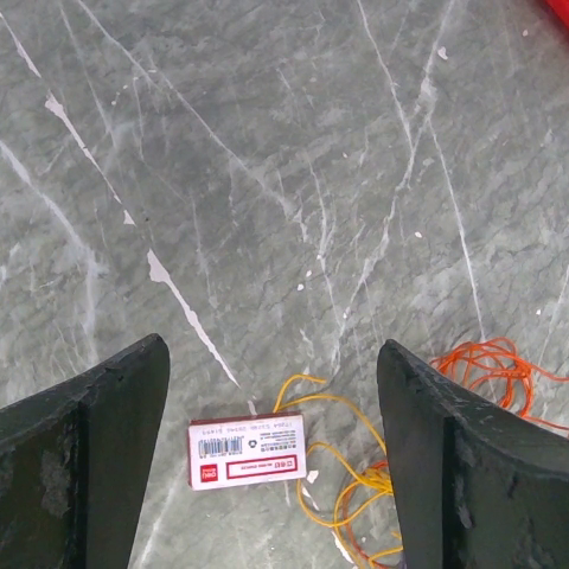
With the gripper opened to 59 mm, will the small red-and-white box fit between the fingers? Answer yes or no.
yes
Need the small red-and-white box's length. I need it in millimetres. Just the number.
69
